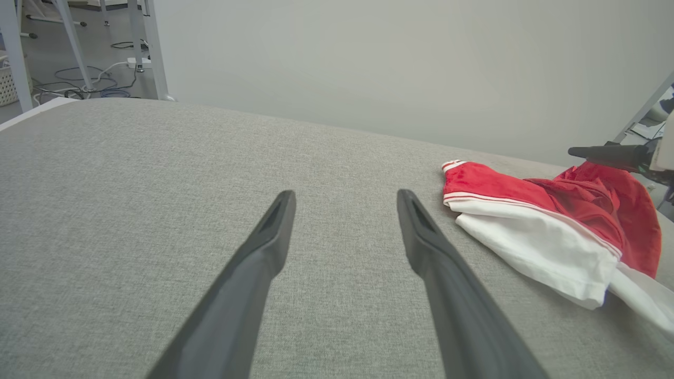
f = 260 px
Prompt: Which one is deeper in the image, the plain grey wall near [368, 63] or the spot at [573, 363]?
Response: The plain grey wall near [368, 63]

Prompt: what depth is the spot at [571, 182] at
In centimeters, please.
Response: 30.2 cm

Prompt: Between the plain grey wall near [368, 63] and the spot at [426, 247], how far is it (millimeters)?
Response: 567 mm

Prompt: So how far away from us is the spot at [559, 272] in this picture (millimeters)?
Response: 214 mm

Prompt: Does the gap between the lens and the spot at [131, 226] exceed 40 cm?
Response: No

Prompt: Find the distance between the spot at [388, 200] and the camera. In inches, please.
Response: 11.0 in

